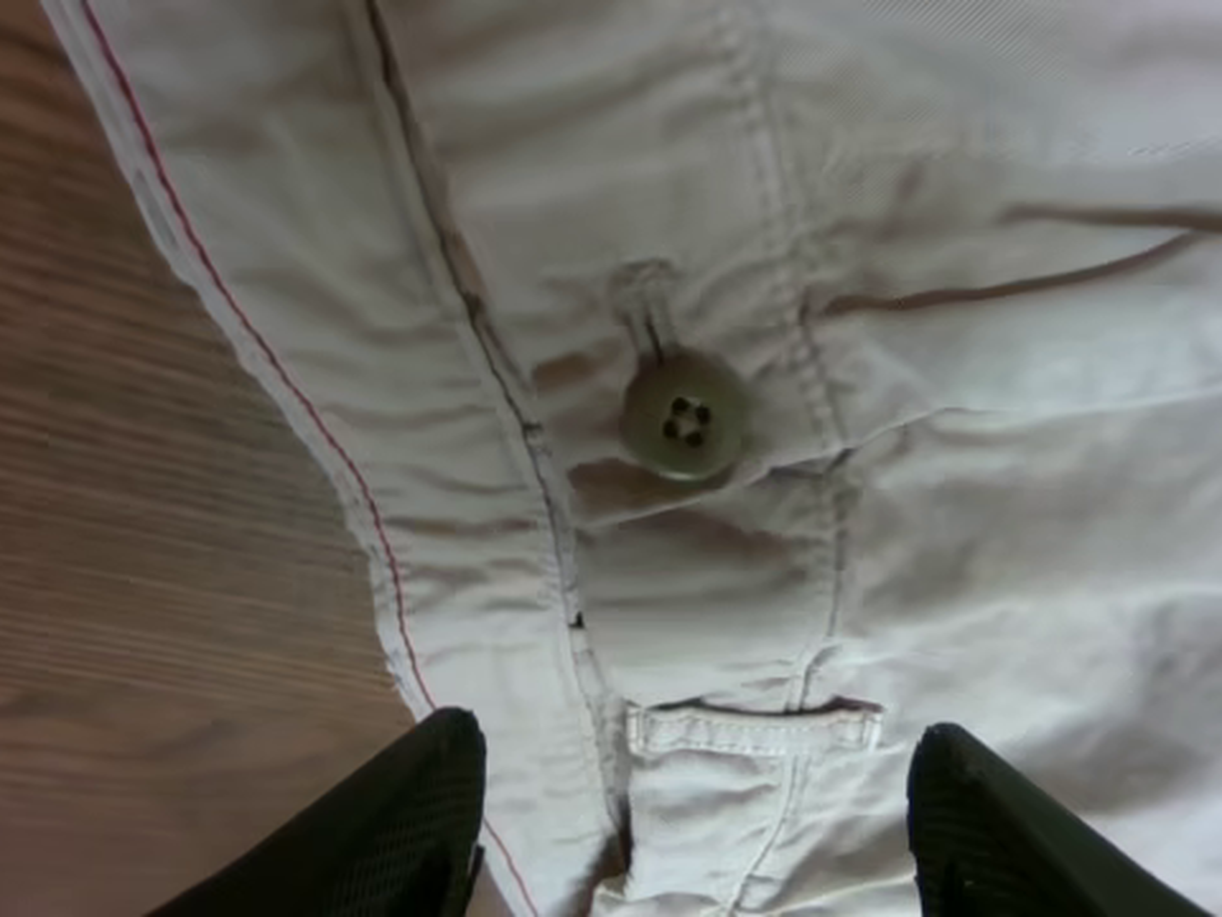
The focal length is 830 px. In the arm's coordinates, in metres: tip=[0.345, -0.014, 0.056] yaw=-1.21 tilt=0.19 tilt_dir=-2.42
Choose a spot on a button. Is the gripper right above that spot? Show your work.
Button: at (681, 416)
Where the gripper would land: (674, 439)
Offset right in the image ≈ 0.001 m
Offset up in the image ≈ 0.004 m
Image right, in the arm's axes = (cos(yaw), sin(yaw)) = (cos(-1.21), sin(-1.21)) = (0.353, -0.936)
Image up, in the arm's axes = (-sin(yaw), cos(yaw)) = (0.936, 0.353)
Move = offset right · image right + offset up · image up = 0.001 · (0.353, -0.936) + 0.004 · (0.936, 0.353) = (0.004, 0.000) m
Goal = tip + move = (0.345, -0.014) + (0.004, 0.000) = (0.349, -0.014) m
Length of the move = √(0.004² + 0.000²) = 0.004 m
Lined up (within 0.02 m)? 0.004 < 0.02, so yes
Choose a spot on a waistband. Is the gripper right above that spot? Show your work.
Waistband: at (459, 383)
Where the gripper would land: (674, 439)
Offset right in the image ≈ -0.035 m
Offset up in the image ≈ 0.011 m
Image right, in the arm's axes = (cos(yaw), sin(yaw)) = (cos(-1.21), sin(-1.21)) = (0.353, -0.936)
Image up, in the arm's axes = (-sin(yaw), cos(yaw)) = (0.936, 0.353)
Move = offset right · image right + offset up · image up = -0.035 · (0.353, -0.936) + 0.011 · (0.936, 0.353) = (-0.002, 0.037) m
Goal = tip + move = (0.345, -0.014) + (-0.002, 0.037) = (0.343, 0.023) m
Length of the move = √((-0.002)² + 0.037²) = 0.037 m
Lined up (within 0.02 m)? 0.037 ≥ 0.02, so no
